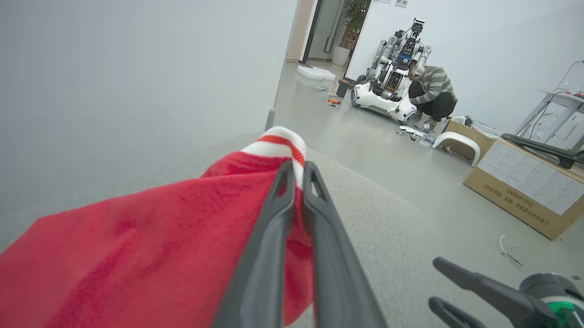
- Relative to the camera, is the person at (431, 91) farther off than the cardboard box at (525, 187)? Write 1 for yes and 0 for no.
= 1
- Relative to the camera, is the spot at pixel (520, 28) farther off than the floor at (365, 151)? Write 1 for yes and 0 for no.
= 1
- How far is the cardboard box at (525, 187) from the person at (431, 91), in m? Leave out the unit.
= 1.210
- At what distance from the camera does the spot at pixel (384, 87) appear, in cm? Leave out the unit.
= 244.0
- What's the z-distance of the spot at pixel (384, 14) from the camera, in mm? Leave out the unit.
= 3025
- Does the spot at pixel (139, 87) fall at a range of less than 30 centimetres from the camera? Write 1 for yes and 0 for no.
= 0
